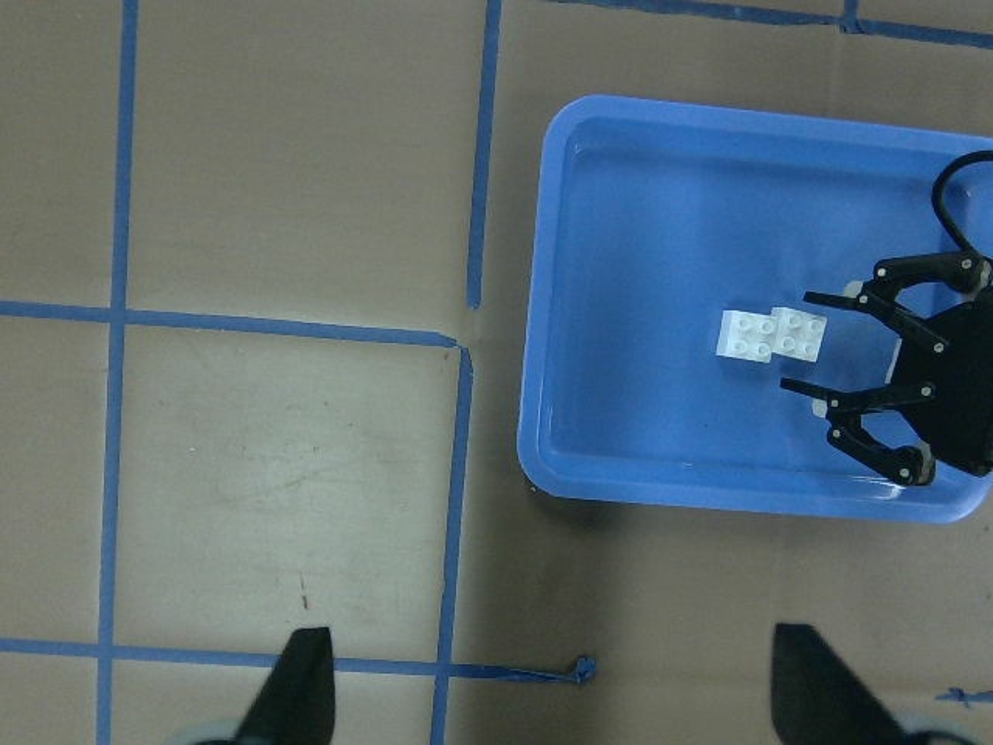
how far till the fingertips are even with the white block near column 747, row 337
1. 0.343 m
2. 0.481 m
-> 1.
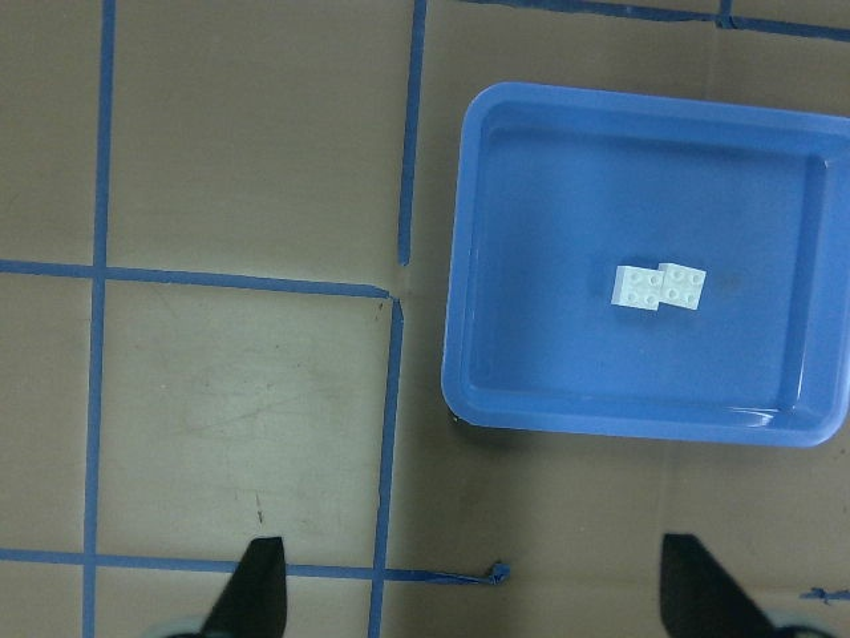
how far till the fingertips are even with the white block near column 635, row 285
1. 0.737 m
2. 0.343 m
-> 2.
